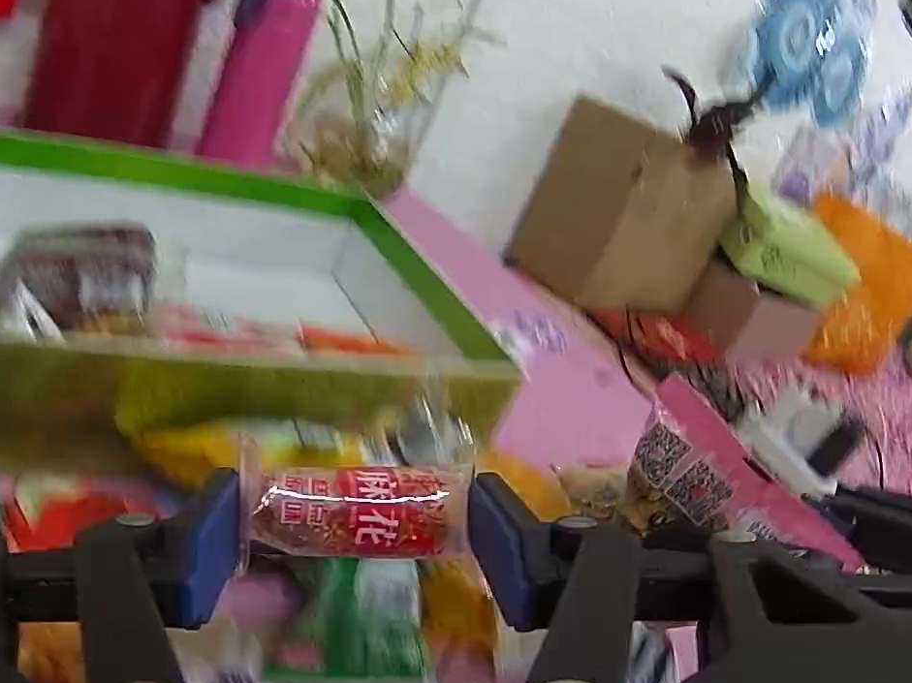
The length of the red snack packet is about 0.038 m.
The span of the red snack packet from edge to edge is 0.018 m.
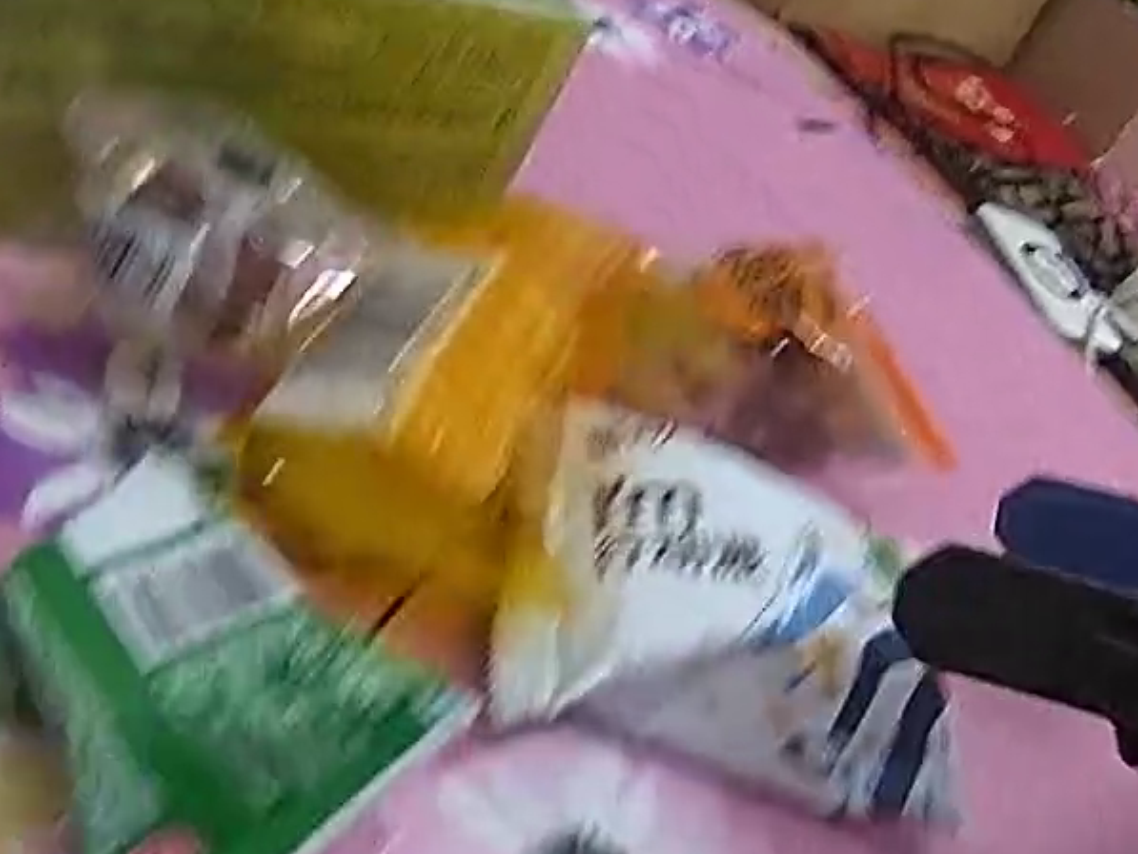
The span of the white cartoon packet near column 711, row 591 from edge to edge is 0.075 m.
